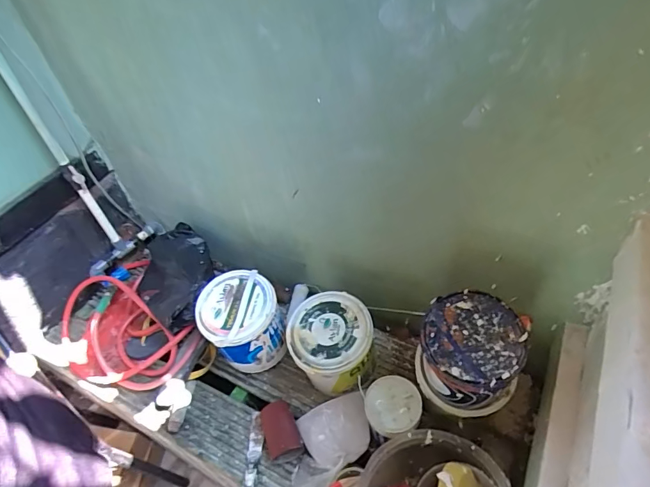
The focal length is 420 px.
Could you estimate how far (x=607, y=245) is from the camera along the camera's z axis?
1.960ft

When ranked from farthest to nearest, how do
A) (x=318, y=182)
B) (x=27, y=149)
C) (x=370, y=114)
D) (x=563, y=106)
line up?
(x=27, y=149)
(x=318, y=182)
(x=370, y=114)
(x=563, y=106)

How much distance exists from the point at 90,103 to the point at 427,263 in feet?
2.75

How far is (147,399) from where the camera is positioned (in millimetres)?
1008

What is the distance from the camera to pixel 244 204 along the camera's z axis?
1003 millimetres

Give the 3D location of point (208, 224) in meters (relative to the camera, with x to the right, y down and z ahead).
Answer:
(-0.314, -0.052, 1.128)

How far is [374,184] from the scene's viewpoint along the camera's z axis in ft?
2.46

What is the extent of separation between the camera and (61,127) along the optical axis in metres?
0.96

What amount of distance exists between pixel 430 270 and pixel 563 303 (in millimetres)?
240

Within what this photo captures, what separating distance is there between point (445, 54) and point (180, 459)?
1.43 m

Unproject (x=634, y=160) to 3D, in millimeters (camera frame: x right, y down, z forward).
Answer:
(372, -100, 504)

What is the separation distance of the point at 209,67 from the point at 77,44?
334mm

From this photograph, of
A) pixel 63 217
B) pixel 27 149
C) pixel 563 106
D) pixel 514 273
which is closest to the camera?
pixel 563 106

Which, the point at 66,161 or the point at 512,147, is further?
the point at 66,161

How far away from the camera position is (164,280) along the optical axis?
1.03 m

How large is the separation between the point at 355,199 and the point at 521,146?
0.33 m

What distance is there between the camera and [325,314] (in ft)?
2.92

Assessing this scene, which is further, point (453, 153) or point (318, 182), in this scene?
point (318, 182)

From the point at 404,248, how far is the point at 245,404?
21.10 inches

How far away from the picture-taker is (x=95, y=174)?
107.6 cm

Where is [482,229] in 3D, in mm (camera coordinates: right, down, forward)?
(264, -24, 705)

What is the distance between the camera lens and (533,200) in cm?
61.5
